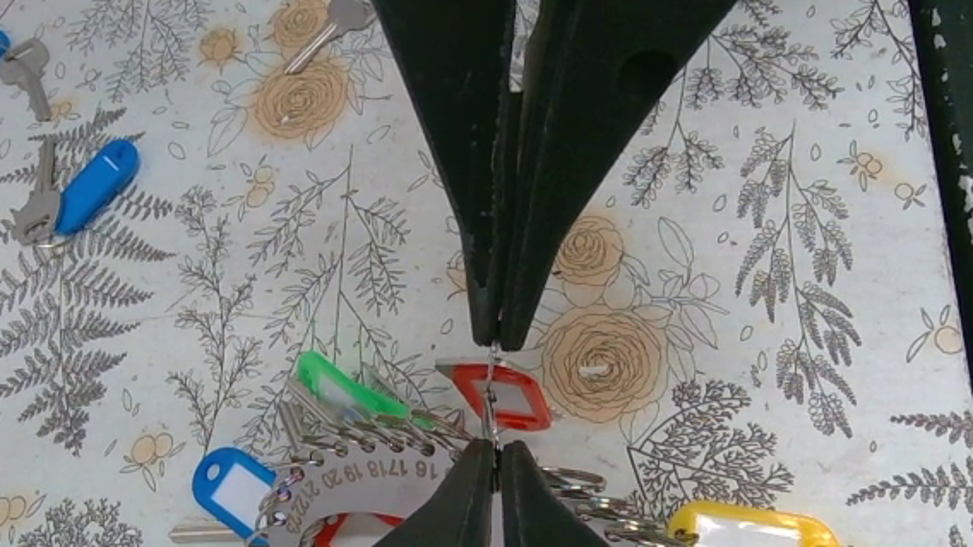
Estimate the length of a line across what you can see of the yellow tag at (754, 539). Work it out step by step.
True size ≈ 3.8 cm
Opposite edges: (698, 539), (835, 539)
Size in the image = 835 − 698 = 137 px
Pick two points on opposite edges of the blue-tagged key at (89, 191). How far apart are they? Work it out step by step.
True size ≈ 4.6 cm
Opposite edges: (55, 226), (134, 147)
Size in the image = √((134 − 55)² + (226 − 147)²) = 112 px
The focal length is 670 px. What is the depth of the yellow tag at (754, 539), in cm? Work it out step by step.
Distance from the camera = focal length × true size / size in the image = 670 × 3.8 / 137 = 18.6 cm
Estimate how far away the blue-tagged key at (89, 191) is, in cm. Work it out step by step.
Distance from the camera = focal length × true size / size in the image = 670 × 4.6 / 112 = 27.5 cm
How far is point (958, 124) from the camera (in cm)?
21.6
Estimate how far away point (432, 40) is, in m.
0.09
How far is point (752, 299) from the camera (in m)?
0.21
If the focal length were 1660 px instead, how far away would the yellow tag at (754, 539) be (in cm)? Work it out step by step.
Distance from the camera = focal length × true size / size in the image = 1660 × 3.8 / 137 = 46.0 cm
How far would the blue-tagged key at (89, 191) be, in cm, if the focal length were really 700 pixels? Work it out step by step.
Distance from the camera = focal length × true size / size in the image = 700 × 4.6 / 112 = 28.7 cm
